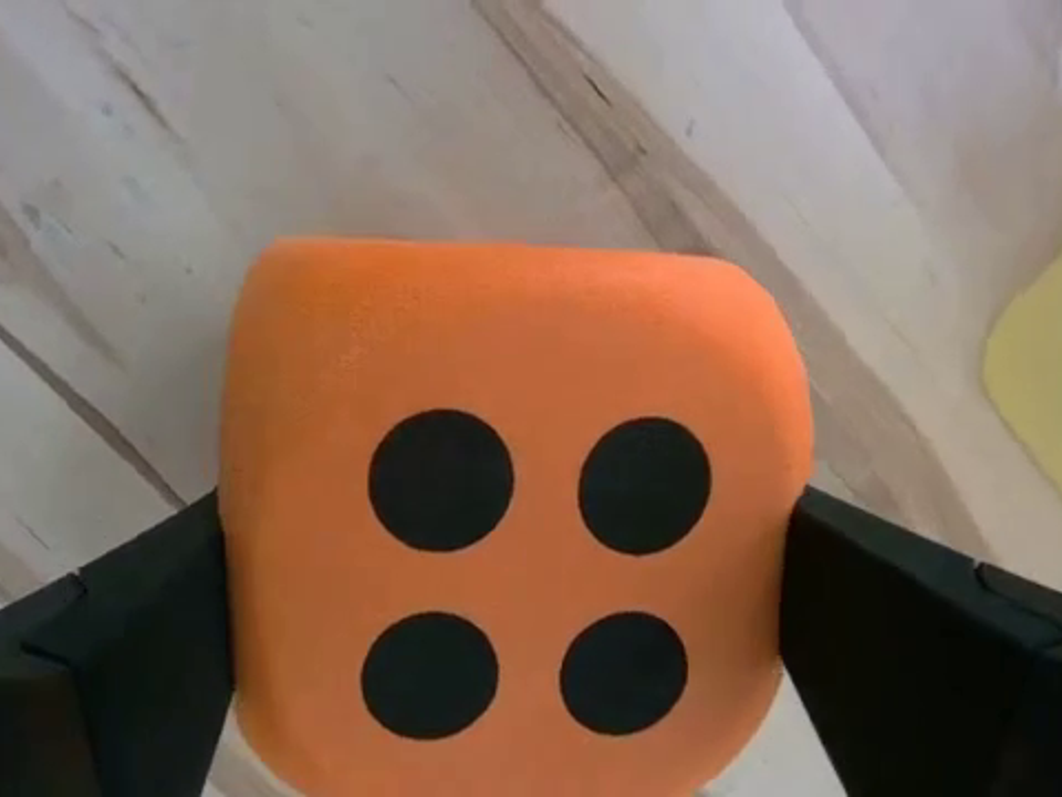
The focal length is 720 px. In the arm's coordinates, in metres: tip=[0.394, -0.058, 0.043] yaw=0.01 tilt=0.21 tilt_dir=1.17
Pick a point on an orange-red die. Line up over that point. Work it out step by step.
Orange-red die: at (516, 417)
Spot straight below the gripper: (522, 518)
Gap right in the picture ≈ -0.005 m
Gap up in the picture ≈ 0.020 m
Picture right, in the arm's axes = (cos(yaw), sin(yaw)) = (cos(0.01), sin(0.01)) = (1.000, 0.010)
Picture up, in the arm's axes = (-sin(yaw), cos(yaw)) = (-0.010, 1.000)
Move = gap right × picture right + gap up × picture up = -0.005 × (1.000, 0.010) + 0.020 × (-0.010, 1.000) = (-0.005, 0.020) m
Goal = tip + move = (0.394, -0.058) + (-0.005, 0.020) = (0.389, -0.038) m
Length of the move = √((-0.005)² + 0.020²) = 0.021 m
Lined up to begin with (within 0.02 m)? 0.021 ≥ 0.02, so no
